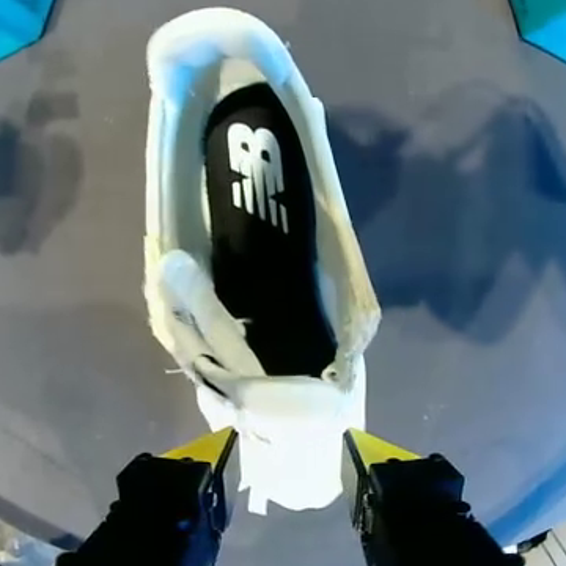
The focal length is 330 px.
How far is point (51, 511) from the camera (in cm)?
29.2
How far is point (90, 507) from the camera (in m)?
0.282
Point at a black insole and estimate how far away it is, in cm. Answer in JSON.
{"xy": [261, 205], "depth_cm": 16.2}
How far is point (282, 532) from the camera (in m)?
0.288
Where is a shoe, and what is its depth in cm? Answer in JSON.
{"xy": [216, 239], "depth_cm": 17.5}
